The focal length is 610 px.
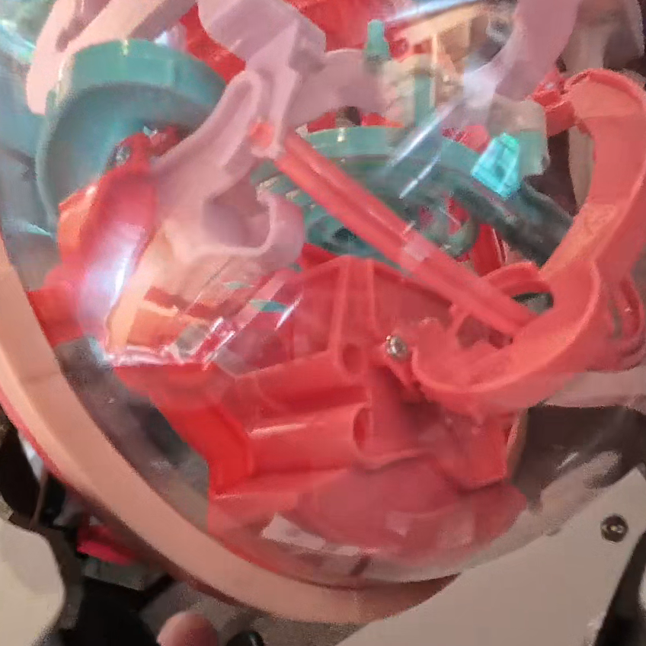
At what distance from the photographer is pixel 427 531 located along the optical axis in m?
0.09

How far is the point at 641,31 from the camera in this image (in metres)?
0.10

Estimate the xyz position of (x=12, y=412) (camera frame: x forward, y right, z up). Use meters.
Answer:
(0.082, -0.040, -0.012)

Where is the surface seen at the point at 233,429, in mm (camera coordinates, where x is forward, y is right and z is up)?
(85, -12, -15)

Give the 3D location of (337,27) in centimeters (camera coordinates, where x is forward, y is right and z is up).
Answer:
(9.3, 0.3, 4.2)

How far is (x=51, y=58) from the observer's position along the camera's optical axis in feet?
0.30

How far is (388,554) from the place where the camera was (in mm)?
90

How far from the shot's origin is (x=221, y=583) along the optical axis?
0.09 m

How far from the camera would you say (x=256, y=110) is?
0.285 feet

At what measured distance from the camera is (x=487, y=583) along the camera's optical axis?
782 mm

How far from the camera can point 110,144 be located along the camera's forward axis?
0.09 metres

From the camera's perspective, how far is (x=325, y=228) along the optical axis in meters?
0.09
